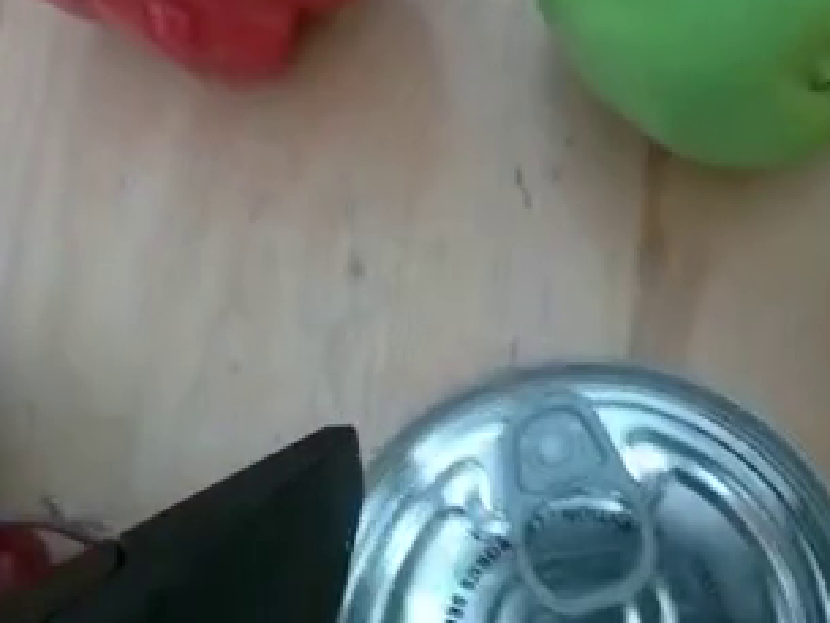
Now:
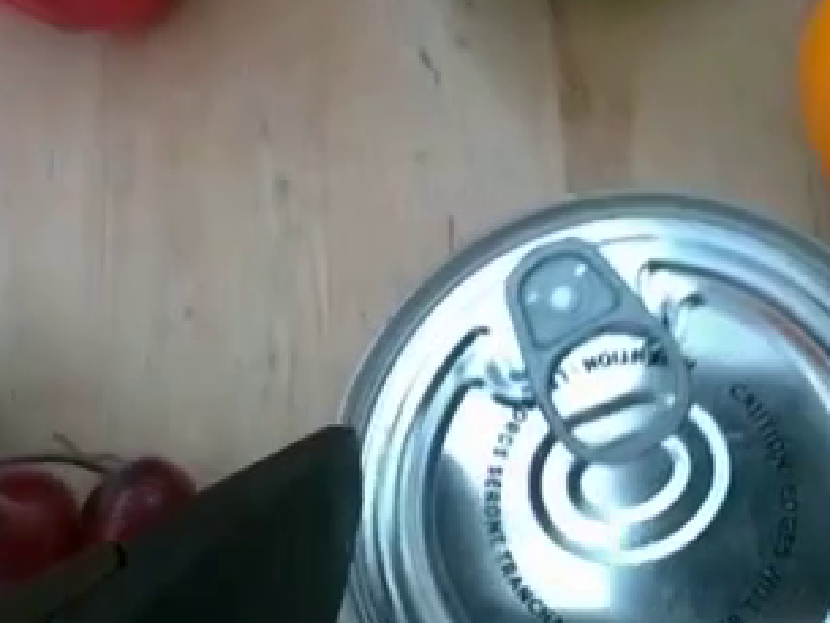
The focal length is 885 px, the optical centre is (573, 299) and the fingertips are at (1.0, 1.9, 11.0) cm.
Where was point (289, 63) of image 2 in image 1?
[387, 151]
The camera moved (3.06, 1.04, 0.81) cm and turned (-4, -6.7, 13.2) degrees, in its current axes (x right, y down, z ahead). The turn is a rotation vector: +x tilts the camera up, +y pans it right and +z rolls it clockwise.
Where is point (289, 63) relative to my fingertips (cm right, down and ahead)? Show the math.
Same point in image 1: (387, 151)
Lens distortion: small
Without the rotation = (387, 151) rotated by (4, 6.7, -13.2) degrees = (455, 125)
Parallax in x = 455 - 289 = 166 px
Pixels from centre = 455 - 573 = -118 px
Depth = (focal length * move right - pixels from centre * move ahead) / parallax = (885 * 3.06 - (-118) * 0.81) / 166 = (2708.1 - (-95.58)) / 166 = 2803.68 / 166 = 16.9 cm
Right of the camera = (x - centre x) * depth / focal length = (289 - 573) * 16.9 / 885 = -5.4 cm
Down from the camera = (y - centre y) * depth / focal length = (63 - 299) * 16.9 / 885 = -4.5 cm
Offset = (right, down, depth) - fingertips = (-5.4, -4.5, 16.9) - (1.0, 1.9, 11.0) = (-6.4, -6.4, 5.9) cm
Would the fingertips close on that exact spot? no
